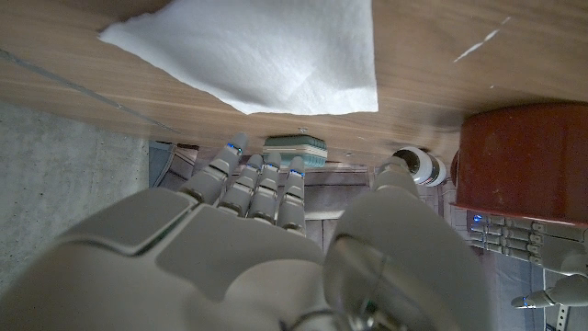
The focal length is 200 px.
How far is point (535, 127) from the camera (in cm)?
14.6
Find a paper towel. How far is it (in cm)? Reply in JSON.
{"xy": [277, 54], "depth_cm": 12.3}
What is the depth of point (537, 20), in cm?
8.2
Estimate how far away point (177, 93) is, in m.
0.218
